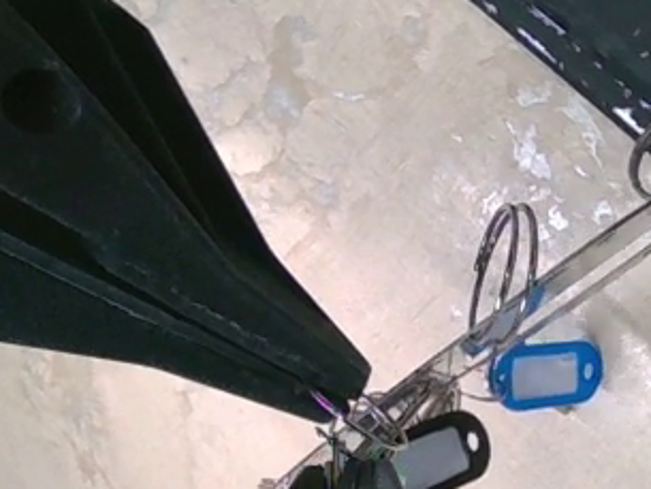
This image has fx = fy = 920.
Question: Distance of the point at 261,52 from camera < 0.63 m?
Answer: Yes

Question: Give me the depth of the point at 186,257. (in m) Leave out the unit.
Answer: 0.129

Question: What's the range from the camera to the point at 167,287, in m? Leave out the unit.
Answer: 0.129

